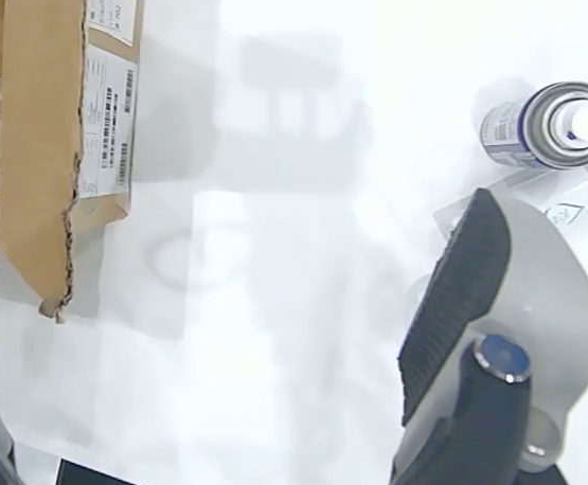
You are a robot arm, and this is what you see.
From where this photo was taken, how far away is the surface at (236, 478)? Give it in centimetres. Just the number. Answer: 42.9
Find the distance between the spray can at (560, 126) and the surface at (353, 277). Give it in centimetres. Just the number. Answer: 17.9
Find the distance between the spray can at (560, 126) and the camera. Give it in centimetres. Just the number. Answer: 26.1
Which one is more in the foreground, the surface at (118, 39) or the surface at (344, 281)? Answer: surface at (118, 39)
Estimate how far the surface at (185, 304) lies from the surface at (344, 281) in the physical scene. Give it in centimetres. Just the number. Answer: 12.5
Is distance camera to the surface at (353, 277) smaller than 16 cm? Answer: no
